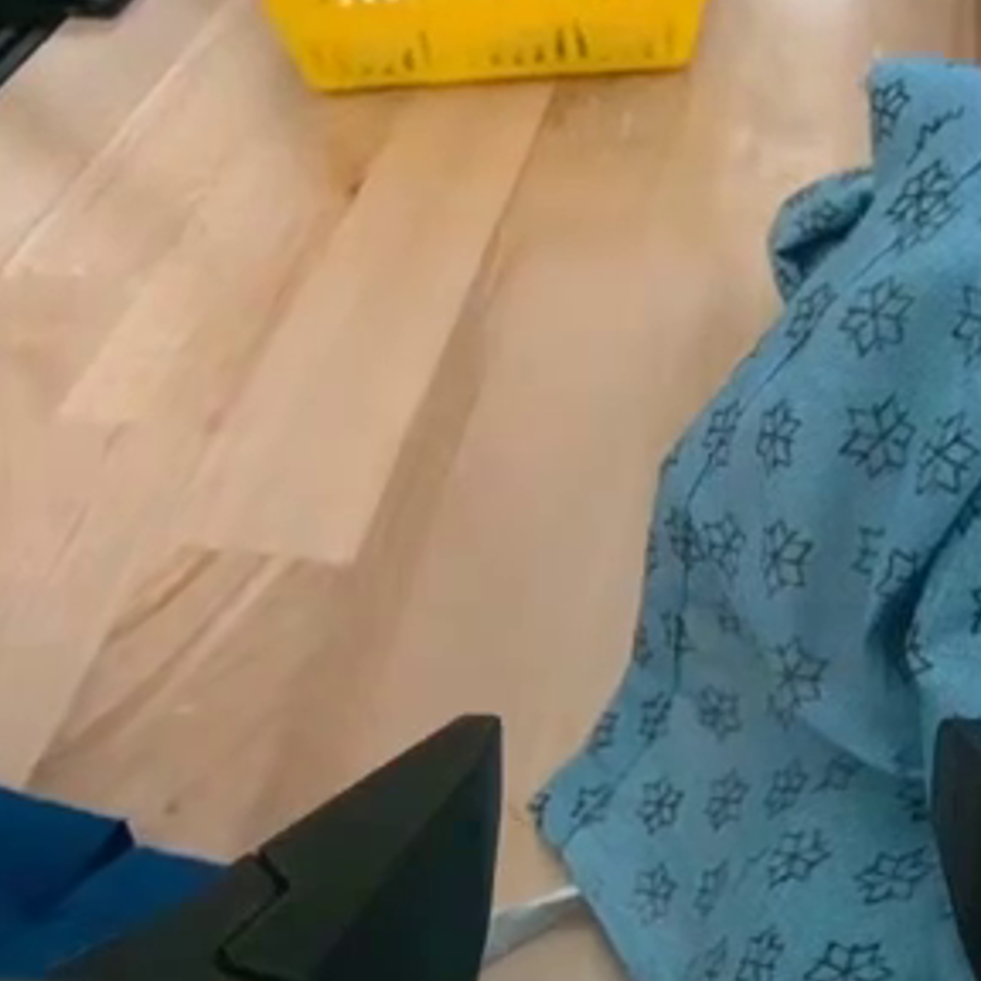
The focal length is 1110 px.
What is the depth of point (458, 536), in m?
0.239
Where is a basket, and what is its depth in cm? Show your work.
Location: (390, 15)
Edge pixels: (270, 20), (699, 20)
Span in pixels = 699 - 270 = 429 px
Real span ≈ 13.1 cm
Depth = focal length * real span / span in pixels = 1110 * 13.1 / 429 = 33.9 cm
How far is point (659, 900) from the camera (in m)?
0.163
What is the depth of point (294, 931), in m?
0.062
